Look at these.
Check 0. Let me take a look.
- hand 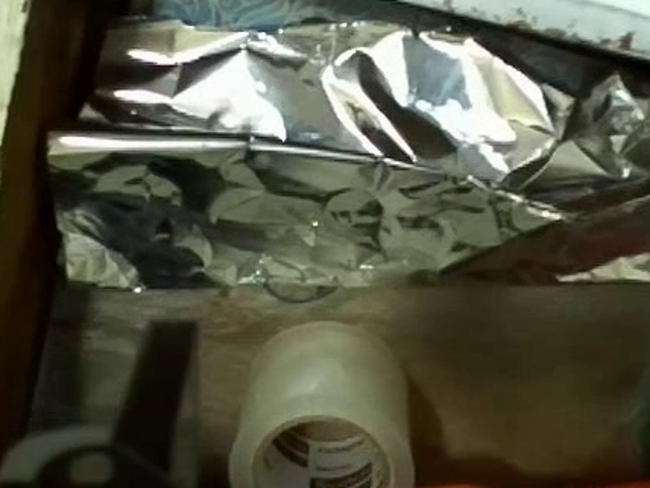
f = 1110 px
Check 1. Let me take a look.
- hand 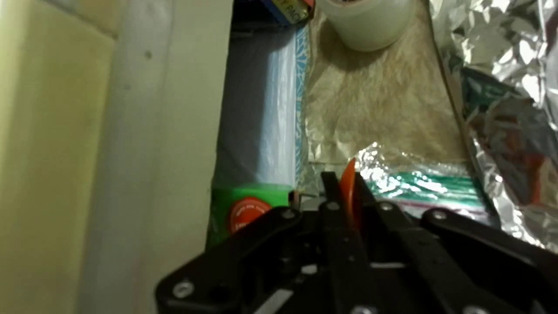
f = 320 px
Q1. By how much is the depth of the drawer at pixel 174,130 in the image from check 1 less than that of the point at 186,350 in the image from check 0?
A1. 0.026 m

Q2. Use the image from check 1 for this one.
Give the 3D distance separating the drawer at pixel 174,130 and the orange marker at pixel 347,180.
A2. 0.085 m

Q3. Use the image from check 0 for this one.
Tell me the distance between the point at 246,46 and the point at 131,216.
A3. 0.065 m

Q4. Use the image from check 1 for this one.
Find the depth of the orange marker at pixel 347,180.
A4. 0.159 m

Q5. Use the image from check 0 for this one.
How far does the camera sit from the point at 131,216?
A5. 0.352 m

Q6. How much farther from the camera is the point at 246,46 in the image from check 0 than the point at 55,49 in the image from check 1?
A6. 0.278 m

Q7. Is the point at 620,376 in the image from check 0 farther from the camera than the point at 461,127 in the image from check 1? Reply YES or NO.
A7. YES

